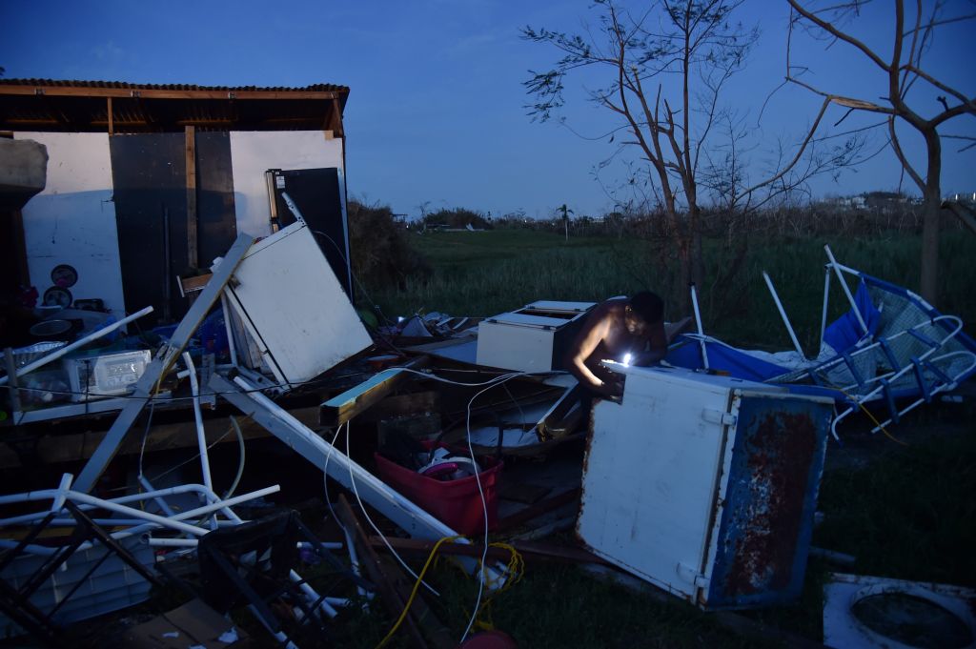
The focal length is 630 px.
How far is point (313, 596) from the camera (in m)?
3.40
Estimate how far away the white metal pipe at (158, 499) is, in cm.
420.7
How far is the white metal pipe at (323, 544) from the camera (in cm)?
411.7
